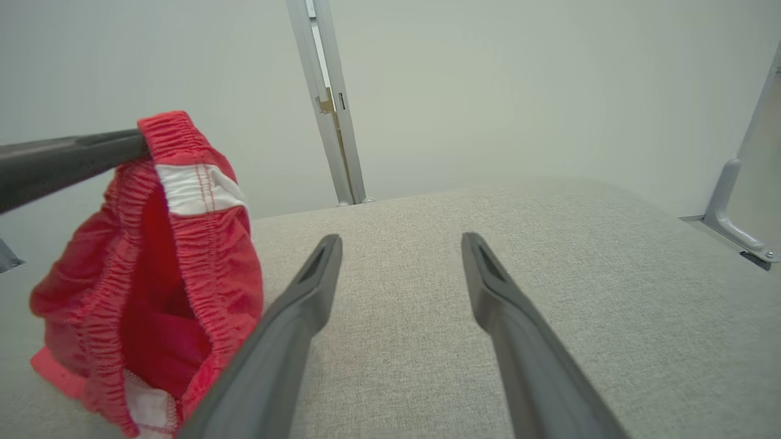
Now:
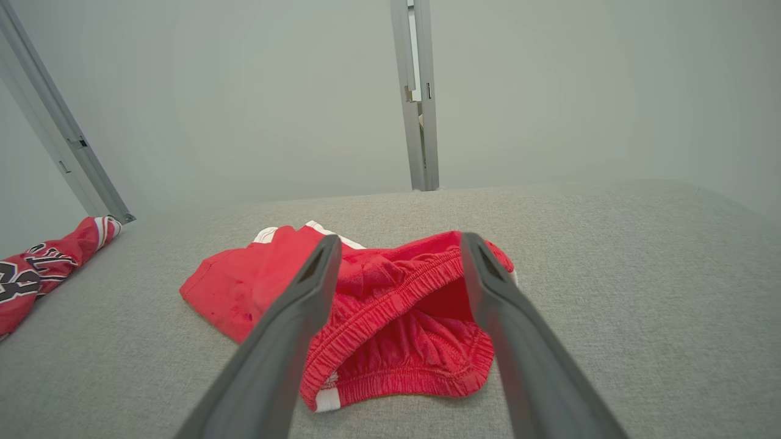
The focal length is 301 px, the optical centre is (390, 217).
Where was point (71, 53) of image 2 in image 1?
out of view
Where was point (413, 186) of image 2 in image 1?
[340, 200]
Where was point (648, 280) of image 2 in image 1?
[543, 286]
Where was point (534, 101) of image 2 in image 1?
[446, 107]
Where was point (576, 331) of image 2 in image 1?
[471, 354]
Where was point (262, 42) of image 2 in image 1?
[151, 56]
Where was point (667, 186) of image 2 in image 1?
[566, 183]
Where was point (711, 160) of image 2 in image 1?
[610, 152]
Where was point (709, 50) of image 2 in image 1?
[597, 51]
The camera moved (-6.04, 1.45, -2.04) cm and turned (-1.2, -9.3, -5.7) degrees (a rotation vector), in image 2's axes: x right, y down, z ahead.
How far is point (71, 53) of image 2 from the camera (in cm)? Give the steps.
Same point in image 1: out of view, so can't triangulate
Estimated depth ~ 75.7 cm
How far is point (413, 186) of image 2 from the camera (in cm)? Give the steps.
Same point in image 1: (340, 200)
Lens distortion: small
Corrected for the turn = (340, 200) rotated by (1.2, 9.3, 5.7) degrees = (391, 192)
Parallax in x = 391 - 413 = -22 px
Pixels from centre = 391 - 390 = 1 px
Depth = (focal length * move right - pixels from centre * move ahead) / parallax = (301 * (-6.04) - 1 * (-2.04)) / (-22) = (-1818.04 - (-2.04)) / (-22) = -1816 / (-22) = 82.5 cm
